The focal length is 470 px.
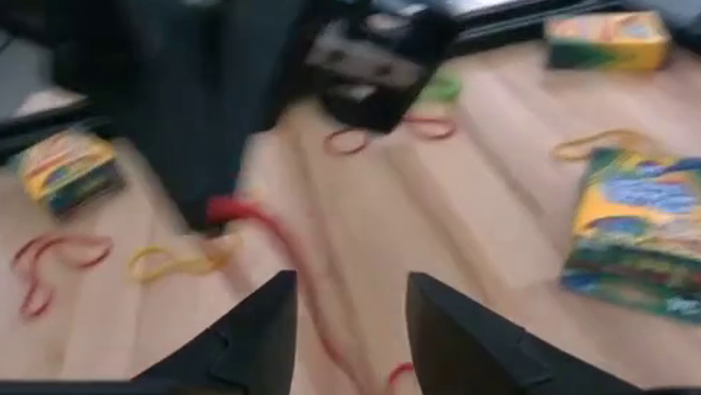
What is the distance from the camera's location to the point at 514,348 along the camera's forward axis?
0.229 feet

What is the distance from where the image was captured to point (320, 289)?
300 millimetres

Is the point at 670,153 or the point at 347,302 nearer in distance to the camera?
the point at 347,302

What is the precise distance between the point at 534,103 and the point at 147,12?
0.40 metres

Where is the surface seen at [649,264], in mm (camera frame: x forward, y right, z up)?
(268, 165, -37)

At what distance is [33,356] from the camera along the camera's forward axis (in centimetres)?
27.9

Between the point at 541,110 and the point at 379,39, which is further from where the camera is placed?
the point at 541,110

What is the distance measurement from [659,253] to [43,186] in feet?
1.48

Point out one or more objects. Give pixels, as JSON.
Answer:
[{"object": "band", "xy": [308, 278]}]

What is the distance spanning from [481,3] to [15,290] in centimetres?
59.8

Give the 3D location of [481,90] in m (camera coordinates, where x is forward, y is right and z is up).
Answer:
(0.475, 0.129, 0.106)

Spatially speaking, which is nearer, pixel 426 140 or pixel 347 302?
pixel 347 302

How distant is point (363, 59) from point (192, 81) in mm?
81

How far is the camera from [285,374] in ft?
0.28

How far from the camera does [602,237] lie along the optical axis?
0.910ft

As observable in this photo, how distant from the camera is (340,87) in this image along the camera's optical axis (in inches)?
7.33

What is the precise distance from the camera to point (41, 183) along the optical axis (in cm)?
38.6

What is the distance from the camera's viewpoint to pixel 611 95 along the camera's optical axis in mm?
438
